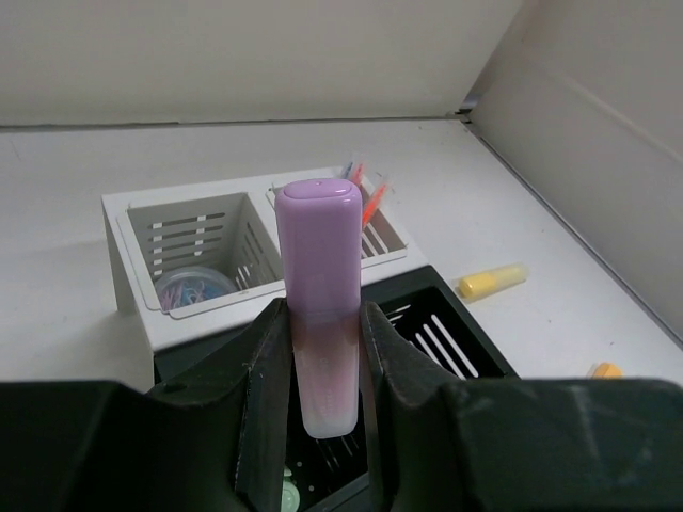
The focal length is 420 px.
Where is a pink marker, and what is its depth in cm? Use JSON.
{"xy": [318, 212], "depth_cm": 10.8}
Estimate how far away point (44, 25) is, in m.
0.383
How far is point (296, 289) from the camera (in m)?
0.122
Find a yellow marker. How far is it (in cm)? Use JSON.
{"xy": [480, 285], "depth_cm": 46.7}
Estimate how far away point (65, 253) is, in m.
0.352
